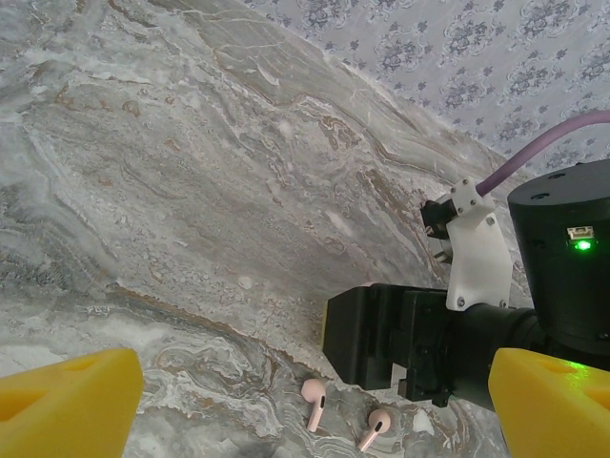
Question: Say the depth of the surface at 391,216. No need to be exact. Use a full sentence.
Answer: The range from the camera to the surface at 391,216 is 39 centimeters.

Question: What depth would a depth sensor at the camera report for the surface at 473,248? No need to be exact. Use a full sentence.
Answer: From where the picture was taken, the surface at 473,248 is about 22 centimeters away.

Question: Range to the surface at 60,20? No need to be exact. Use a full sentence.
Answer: The camera is separated from the surface at 60,20 by 30 centimeters.

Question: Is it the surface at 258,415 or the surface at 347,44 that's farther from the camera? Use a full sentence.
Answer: Of the surface at 258,415 and the surface at 347,44, the more distant from the viewpoint is the surface at 347,44.

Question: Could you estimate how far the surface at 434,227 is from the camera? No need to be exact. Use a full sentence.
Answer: The z-distance from the camera to the surface at 434,227 is 24 centimeters.

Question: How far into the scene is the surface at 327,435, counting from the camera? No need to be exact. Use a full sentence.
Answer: The distance between the camera and the surface at 327,435 comes out to 25 centimeters.

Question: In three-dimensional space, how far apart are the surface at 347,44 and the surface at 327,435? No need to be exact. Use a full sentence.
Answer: distance from the surface at 347,44 to the surface at 327,435 is roughly 46 centimeters

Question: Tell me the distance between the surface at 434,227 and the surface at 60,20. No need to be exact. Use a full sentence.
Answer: Between the surface at 434,227 and the surface at 60,20, the distance is 34 centimeters.

